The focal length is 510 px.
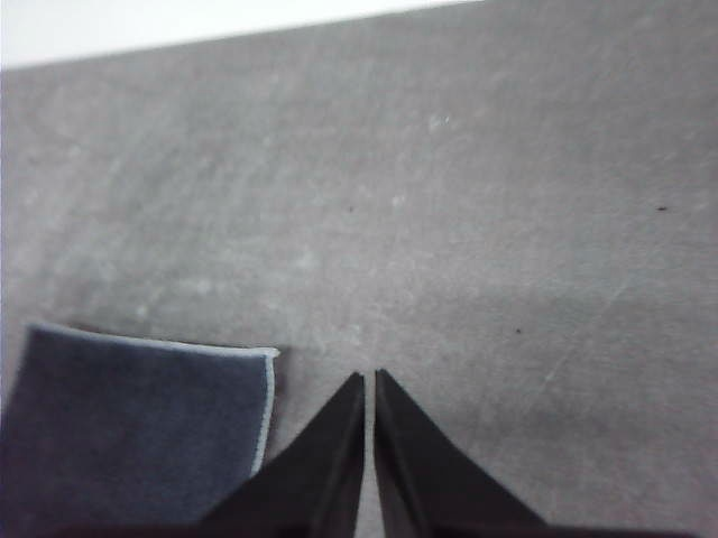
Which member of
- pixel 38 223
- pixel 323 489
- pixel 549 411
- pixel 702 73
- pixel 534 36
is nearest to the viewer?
pixel 323 489

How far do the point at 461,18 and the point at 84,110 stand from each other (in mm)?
470

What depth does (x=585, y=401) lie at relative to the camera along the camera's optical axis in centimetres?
28.8

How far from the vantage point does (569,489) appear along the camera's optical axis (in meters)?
0.266

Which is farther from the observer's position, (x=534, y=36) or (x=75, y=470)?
(x=534, y=36)

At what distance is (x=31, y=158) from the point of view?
1.990 ft

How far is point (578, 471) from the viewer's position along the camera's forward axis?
269 mm

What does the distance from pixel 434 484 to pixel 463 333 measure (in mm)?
260

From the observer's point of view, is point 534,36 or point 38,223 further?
point 38,223

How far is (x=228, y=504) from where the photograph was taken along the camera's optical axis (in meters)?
0.071

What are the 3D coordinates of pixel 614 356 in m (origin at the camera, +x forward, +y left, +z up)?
(0.297, -0.143, -0.052)

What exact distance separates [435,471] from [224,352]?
31.1cm

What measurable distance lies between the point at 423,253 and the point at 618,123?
183 mm

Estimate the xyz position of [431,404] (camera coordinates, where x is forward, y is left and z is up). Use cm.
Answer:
(31.0, -3.8, -8.3)

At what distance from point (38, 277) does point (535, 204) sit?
0.448 meters

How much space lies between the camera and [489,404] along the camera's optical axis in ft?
0.985

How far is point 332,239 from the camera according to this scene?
15.97 inches

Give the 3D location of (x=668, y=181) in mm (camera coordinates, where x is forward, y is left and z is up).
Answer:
(352, -207, 60)

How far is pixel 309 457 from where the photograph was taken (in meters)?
0.084

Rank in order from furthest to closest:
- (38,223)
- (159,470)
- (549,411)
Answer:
(38,223) → (159,470) → (549,411)

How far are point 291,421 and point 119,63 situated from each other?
59.4 centimetres

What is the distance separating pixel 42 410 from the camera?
38.5 centimetres

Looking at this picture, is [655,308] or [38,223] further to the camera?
[38,223]
